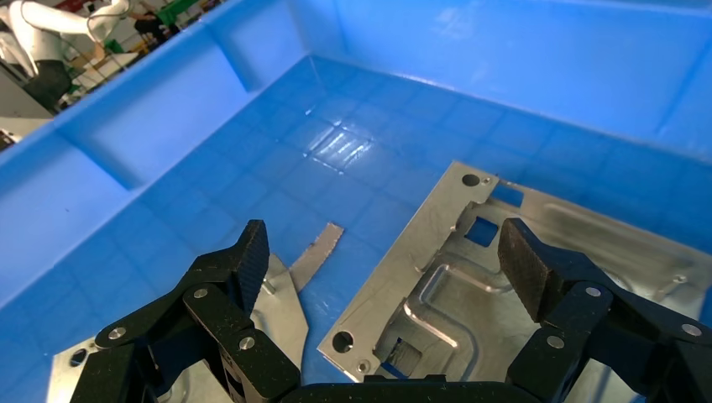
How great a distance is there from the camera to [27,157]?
0.21 m

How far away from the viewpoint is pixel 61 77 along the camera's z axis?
5.186ft

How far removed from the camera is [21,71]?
1559 mm

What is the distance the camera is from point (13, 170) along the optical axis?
0.21m

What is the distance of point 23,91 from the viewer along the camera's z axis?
4.960 feet

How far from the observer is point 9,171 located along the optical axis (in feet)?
0.69
